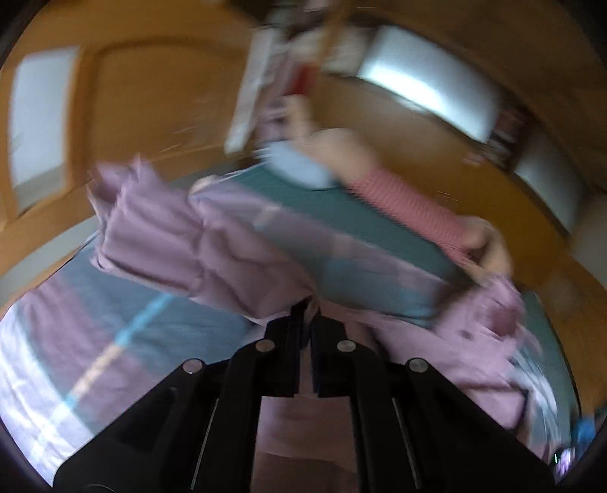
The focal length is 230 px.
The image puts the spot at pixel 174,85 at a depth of 13.6 in.
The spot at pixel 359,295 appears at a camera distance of 17.8 in.
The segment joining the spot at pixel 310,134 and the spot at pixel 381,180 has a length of 12.6 in.
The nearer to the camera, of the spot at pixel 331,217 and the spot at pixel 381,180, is the spot at pixel 331,217.
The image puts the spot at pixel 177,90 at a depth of 14.2 in.
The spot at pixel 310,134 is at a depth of 32.9 in.
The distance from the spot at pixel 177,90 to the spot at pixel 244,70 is 9.2 in.
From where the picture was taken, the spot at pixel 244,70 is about 19.8 in away.
